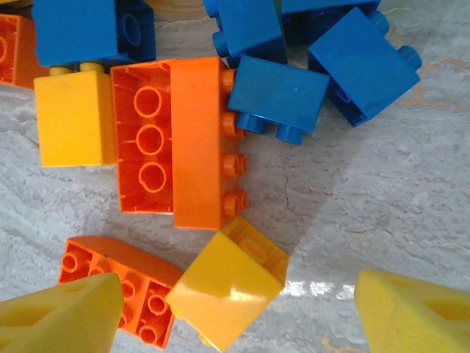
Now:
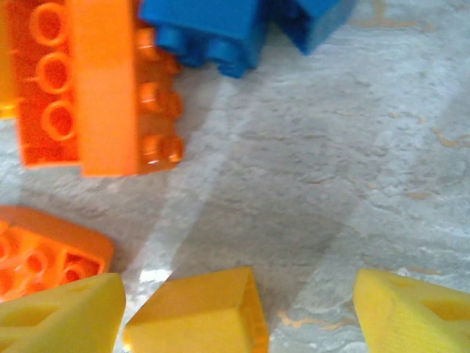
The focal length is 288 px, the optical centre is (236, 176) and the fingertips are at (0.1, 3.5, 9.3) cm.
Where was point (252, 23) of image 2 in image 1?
[317, 113]
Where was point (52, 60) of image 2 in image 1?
[149, 130]
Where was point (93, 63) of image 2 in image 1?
[186, 137]
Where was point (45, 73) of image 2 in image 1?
[143, 139]
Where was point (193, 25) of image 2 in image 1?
[270, 117]
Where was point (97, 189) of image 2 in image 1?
[169, 226]
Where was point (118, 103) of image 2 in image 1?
[206, 171]
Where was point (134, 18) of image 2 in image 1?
[221, 106]
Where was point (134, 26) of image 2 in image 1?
[219, 110]
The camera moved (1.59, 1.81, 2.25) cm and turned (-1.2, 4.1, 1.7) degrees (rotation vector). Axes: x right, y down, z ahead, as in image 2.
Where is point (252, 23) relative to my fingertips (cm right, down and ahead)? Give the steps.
Same point in image 1: (317, 113)
Lens distortion: small
Corrected for the turn = (317, 113) rotated by (1.2, -4.1, -1.7) degrees = (294, 106)
Disparity in y = 106 - 23 = 83 px
Pixels from centre = 106 - 176 = -70 px
Depth = (focal length * move down - pixels from centre * move ahead) / disparity = (288 * 1.81 - (-70) * 2.25) / 83 = (521.28 - (-157.5)) / 83 = 678.78 / 83 = 8.2 cm
Right of the camera = (x - centre x) * depth / focal length = (252 - 236) * 8.2 / 288 = 0.5 cm
Down from the camera = (y - centre y) * depth / focal length = (23 - 176) * 8.2 / 288 = -4.4 cm
Offset = (right, down, depth) - fingertips = (0.5, -4.4, 8.2) - (0.1, 3.5, 9.3) = (0.4, -7.9, -1.1) cm
Between the fingers? no
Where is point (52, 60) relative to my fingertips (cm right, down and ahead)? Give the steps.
Same point in image 1: (149, 130)
Lens distortion: small
Corrected for the turn = (149, 130) rotated by (1.2, -4.1, -1.7) degrees = (124, 126)
Disparity in x = 124 - 52 = 72 px
Pixels from centre = 124 - 236 = -112 px
Depth = (focal length * move right - pixels from centre * move ahead) / disparity = (288 * 1.59 - (-112) * 2.25) / 72 = (457.92 - (-252)) / 72 = 709.92 / 72 = 9.9 cm
Right of the camera = (x - centre x) * depth / focal length = (52 - 236) * 9.9 / 288 = -6.3 cm
Down from the camera = (y - centre y) * depth / focal length = (60 - 176) * 9.9 / 288 = -4.0 cm
Offset = (right, down, depth) - fingertips = (-6.3, -4.0, 9.9) - (0.1, 3.5, 9.3) = (-6.4, -7.5, 0.6) cm
Between the fingers? no
